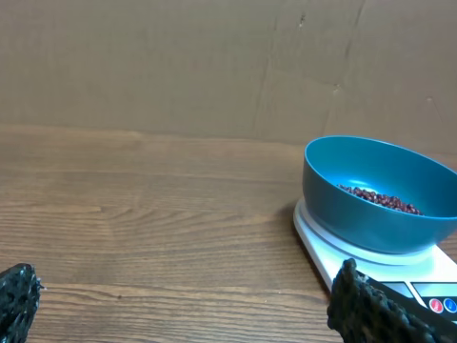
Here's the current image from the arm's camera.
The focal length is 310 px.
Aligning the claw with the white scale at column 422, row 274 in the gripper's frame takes 236 millimeters right and 158 millimeters down.
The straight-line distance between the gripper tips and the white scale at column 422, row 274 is 327 millimeters.
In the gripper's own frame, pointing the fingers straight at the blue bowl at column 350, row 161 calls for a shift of 212 millimeters right and 94 millimeters down.
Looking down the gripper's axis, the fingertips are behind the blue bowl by 302 millimeters.
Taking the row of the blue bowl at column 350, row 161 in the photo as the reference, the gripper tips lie below it.
